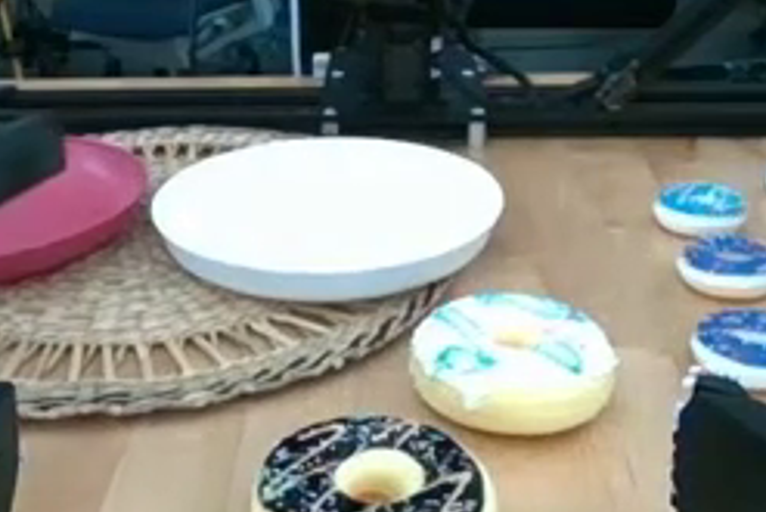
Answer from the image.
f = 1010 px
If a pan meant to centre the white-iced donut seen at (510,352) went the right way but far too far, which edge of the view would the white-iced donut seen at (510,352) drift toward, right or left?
left
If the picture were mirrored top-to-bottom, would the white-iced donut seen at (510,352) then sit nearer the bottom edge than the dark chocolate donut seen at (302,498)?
yes
